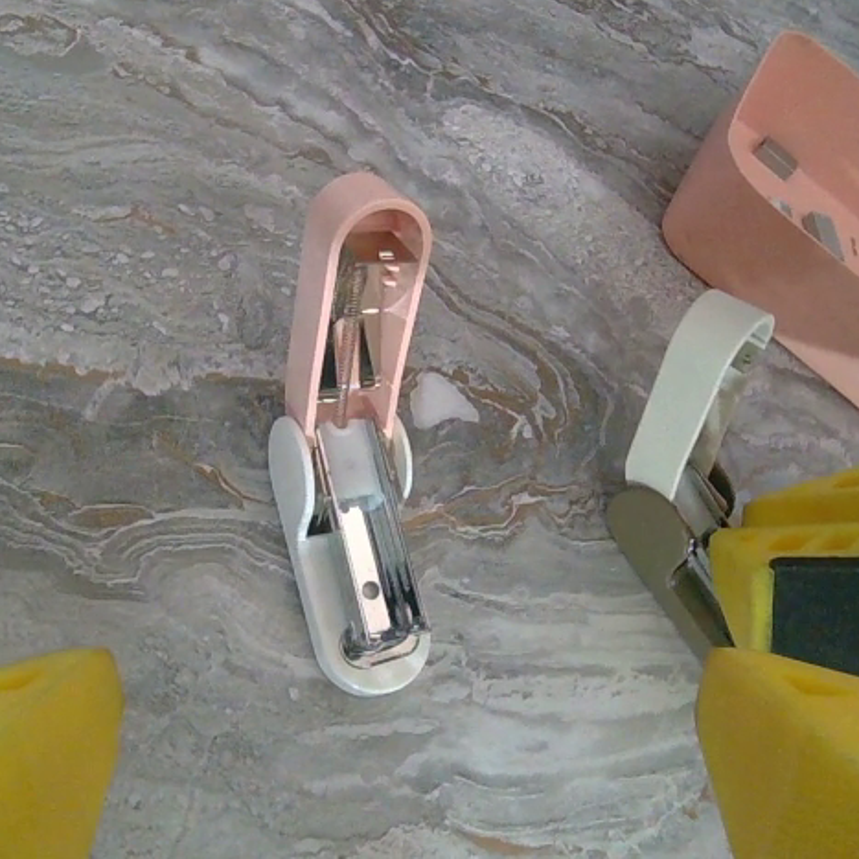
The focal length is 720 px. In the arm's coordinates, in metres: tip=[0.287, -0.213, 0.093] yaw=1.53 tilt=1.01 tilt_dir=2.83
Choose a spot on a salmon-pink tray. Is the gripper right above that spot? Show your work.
Salmon-pink tray: pixel (758, 216)
Spot straight below the gripper: (270, 739)
Offset right in the image ≈ 0.142 m
Offset up in the image ≈ 0.166 m
Image right, in the arm's axes = (cos(yaw), sin(yaw)) = (cos(1.53), sin(1.53)) = (0.041, 0.999)
Image up, in the arm's axes = (-sin(yaw), cos(yaw)) = (-0.999, 0.041)
Move = offset right * image right + offset up * image up = 0.142 * (0.041, 0.999) + 0.166 * (-0.999, 0.041) = (-0.160, 0.149) m
New position = tip + move = (0.287, -0.213) + (-0.160, 0.149) = (0.127, -0.064) m
Distance to move = sqrt((-0.160)^2 + 0.149^2) = 0.219 m
Lined up (within 0.02 m)? 0.219 >= 0.02, so no
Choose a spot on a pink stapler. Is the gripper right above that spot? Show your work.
Pink stapler: pixel (359, 436)
Spot straight below the gripper: (270, 739)
Offset right in the image ≈ 0.009 m
Offset up in the image ≈ 0.064 m
Image right, in the arm's axes = (cos(yaw), sin(yaw)) = (cos(1.53), sin(1.53)) = (0.041, 0.999)
Image up, in the arm's axes = (-sin(yaw), cos(yaw)) = (-0.999, 0.041)
Move = offset right * image right + offset up * image up = 0.009 * (0.041, 0.999) + 0.064 * (-0.999, 0.041) = (-0.064, 0.012) m
New position = tip + move = (0.287, -0.213) + (-0.064, 0.012) = (0.223, -0.201) m
Distance to move = sqrt((-0.064)^2 + 0.012^2) = 0.065 m
Lined up (within 0.02 m)? 0.065 >= 0.02, so no
